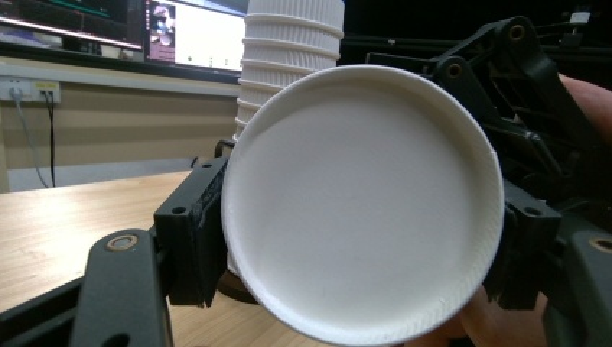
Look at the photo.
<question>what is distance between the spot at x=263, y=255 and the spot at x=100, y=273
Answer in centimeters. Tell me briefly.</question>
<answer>The straight-line distance between the spot at x=263, y=255 and the spot at x=100, y=273 is 3.7cm.</answer>
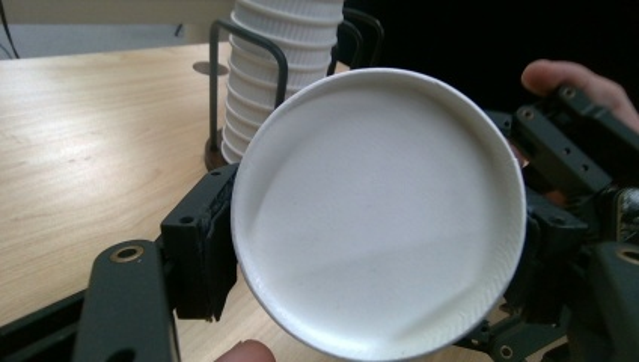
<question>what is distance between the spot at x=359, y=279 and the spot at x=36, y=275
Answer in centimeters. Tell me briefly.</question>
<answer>The straight-line distance between the spot at x=359, y=279 and the spot at x=36, y=275 is 20.3cm.</answer>
